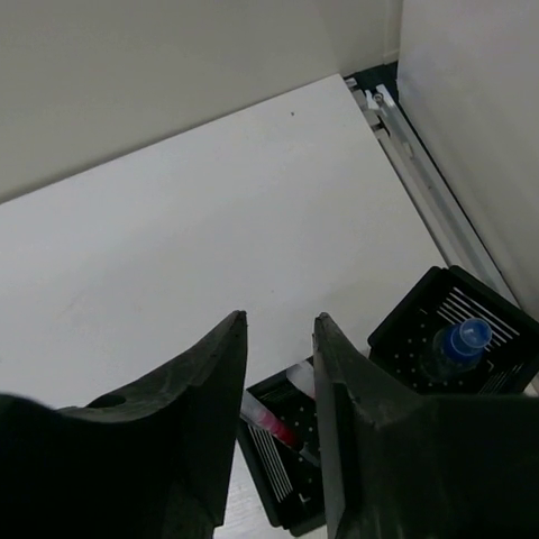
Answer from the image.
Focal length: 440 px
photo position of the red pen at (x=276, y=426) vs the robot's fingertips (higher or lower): lower
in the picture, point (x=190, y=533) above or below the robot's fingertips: below
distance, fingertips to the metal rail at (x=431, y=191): 375 mm
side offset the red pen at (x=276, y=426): 6 mm to the left
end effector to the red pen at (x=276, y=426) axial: 20 mm
